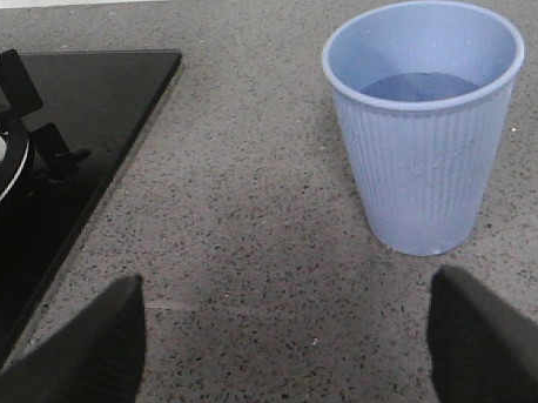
Width-wise, the light blue ribbed cup comes in at 0.073 m.
From the viewpoint of this photo, the light blue ribbed cup is 0.229 m away.
Measured end to end, the light blue ribbed cup is approximately 0.117 m.
